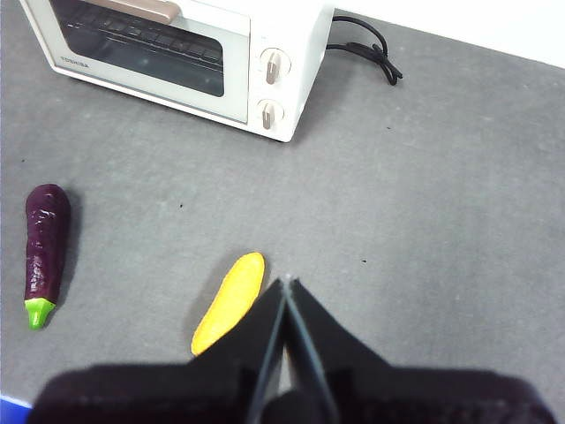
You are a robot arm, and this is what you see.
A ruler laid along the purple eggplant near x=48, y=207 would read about 6.0 in.
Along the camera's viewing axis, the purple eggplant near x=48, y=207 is 17.6 in out.
